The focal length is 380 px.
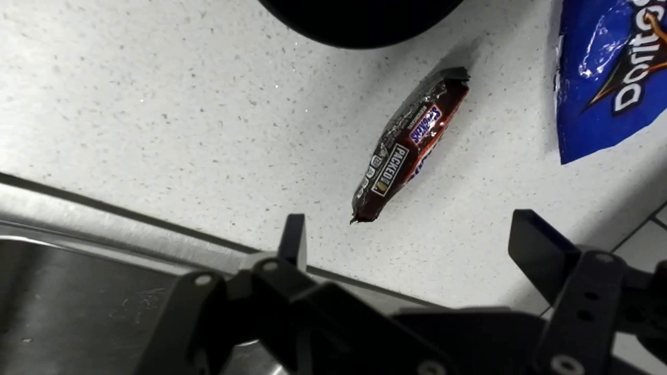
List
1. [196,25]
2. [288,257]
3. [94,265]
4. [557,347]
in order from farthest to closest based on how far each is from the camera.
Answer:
[94,265]
[196,25]
[288,257]
[557,347]

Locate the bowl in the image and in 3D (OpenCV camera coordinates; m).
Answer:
(361, 21), at (0.011, -0.072, 0.166)

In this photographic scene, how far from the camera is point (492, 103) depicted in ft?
0.865

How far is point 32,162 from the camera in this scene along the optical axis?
21.8 centimetres

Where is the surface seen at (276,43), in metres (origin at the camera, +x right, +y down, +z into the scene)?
(-0.033, -0.080, 0.211)

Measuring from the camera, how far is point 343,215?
0.291 m

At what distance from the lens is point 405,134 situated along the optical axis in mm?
239

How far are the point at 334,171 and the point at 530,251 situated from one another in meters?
0.147

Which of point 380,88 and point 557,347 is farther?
point 380,88

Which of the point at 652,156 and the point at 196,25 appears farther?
the point at 652,156

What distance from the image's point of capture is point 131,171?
0.234 m

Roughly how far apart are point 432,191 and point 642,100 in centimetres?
15.3

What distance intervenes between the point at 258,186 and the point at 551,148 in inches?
8.93

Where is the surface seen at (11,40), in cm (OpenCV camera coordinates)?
(-15.6, -7.1, 18.4)

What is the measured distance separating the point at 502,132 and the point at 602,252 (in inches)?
6.85

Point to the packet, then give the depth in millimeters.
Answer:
[411, 140], 240 millimeters

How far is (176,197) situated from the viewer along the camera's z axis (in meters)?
0.251

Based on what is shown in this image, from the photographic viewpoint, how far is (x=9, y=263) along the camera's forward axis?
26.6 cm

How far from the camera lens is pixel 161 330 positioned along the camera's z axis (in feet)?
0.296
